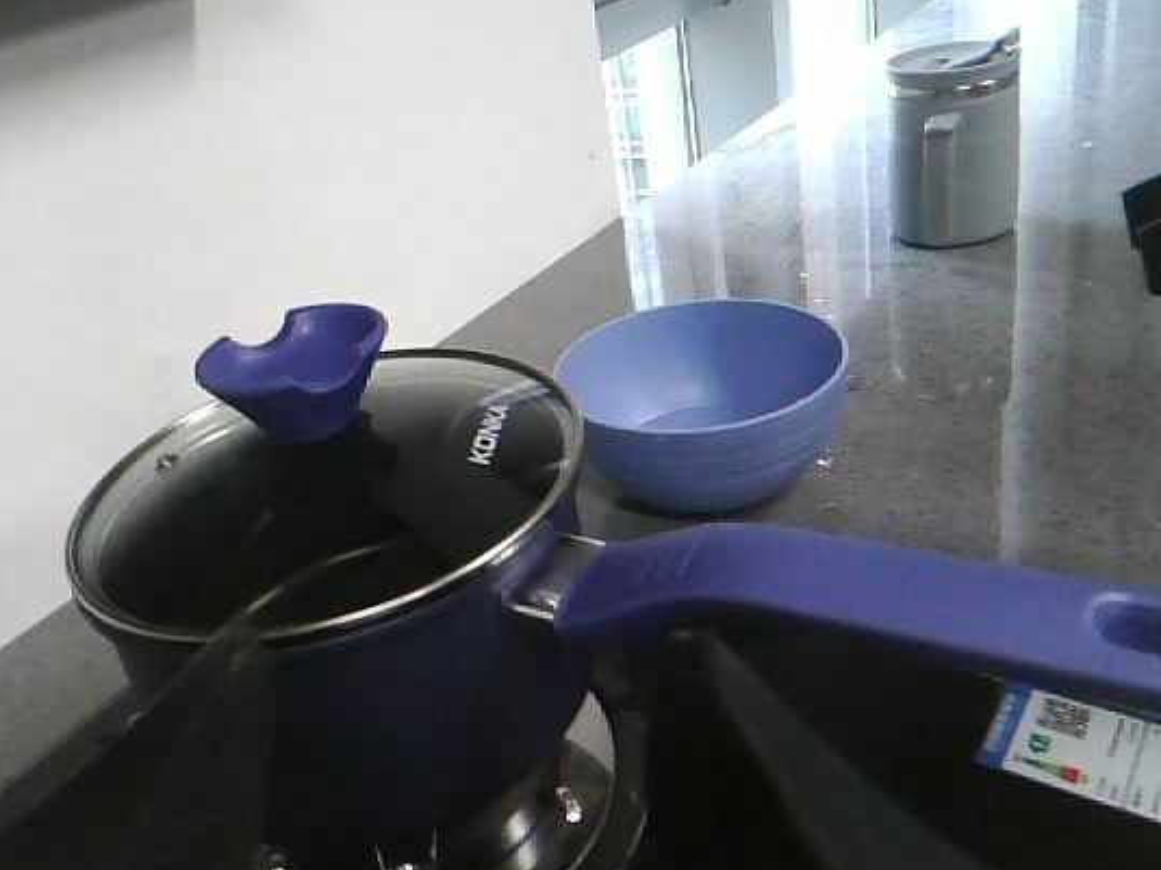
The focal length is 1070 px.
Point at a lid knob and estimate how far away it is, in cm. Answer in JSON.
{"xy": [300, 380], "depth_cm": 31.3}
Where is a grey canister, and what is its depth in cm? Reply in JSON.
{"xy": [955, 96], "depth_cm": 71.2}
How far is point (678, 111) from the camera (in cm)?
179.4
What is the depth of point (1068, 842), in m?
0.343
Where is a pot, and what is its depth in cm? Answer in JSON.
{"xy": [402, 554], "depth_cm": 29.1}
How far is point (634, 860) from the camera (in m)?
0.363
